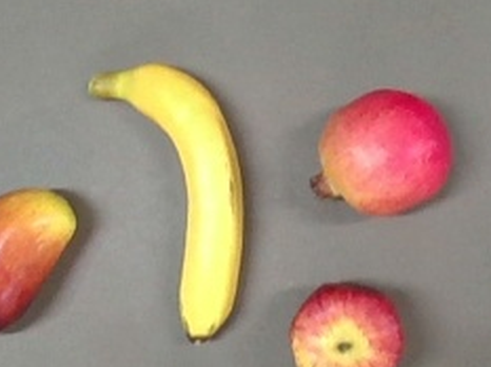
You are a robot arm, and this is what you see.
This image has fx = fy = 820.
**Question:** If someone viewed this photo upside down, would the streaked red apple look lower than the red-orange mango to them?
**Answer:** no

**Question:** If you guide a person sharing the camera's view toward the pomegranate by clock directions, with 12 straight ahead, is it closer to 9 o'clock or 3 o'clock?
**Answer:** 3 o'clock

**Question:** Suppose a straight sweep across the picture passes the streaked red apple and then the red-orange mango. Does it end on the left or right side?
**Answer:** left

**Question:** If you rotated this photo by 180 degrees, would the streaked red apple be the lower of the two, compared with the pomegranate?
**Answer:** no

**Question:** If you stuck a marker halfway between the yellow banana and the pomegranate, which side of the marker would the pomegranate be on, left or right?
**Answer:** right

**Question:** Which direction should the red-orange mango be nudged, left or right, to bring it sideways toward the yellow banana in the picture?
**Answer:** right

